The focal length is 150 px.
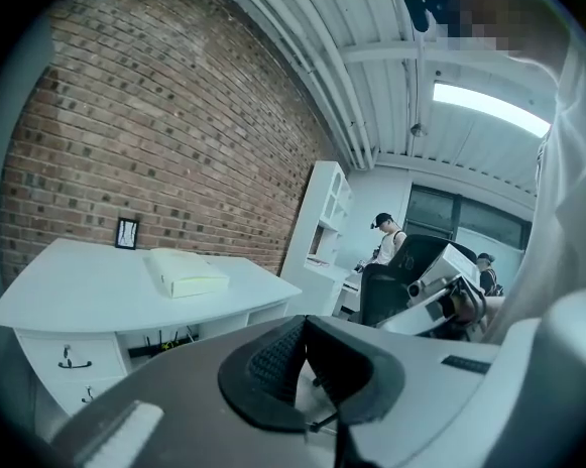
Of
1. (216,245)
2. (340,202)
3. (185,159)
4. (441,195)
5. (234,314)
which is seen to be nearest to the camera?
(234,314)

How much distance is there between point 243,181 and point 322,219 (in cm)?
86.4

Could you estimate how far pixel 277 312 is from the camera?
92.1 cm

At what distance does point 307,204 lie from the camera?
1.637m

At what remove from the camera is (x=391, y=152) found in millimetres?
2367

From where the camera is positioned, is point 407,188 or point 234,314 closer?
point 234,314

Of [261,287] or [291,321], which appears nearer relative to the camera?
[291,321]

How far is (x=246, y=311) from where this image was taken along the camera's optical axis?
0.575 meters

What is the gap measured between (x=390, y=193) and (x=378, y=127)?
1.115 metres

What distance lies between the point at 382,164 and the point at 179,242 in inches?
123.49

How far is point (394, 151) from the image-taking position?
90.17 inches

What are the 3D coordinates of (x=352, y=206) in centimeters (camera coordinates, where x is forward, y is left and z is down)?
(256.8, -104.9, -50.0)

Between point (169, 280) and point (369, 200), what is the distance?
2.811 m

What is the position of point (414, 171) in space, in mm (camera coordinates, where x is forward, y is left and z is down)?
(2178, -2144, -1143)

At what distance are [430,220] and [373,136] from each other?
1.816m

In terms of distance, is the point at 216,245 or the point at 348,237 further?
the point at 348,237

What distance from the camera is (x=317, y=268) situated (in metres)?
1.658

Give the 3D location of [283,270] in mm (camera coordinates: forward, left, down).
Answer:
(1656, 103, 407)

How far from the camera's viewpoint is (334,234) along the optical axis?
2.146 m

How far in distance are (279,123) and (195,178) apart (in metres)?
0.877

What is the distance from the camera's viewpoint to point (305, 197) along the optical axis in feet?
5.455

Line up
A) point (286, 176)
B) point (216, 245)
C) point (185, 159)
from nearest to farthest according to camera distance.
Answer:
1. point (185, 159)
2. point (216, 245)
3. point (286, 176)

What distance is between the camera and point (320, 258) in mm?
2180
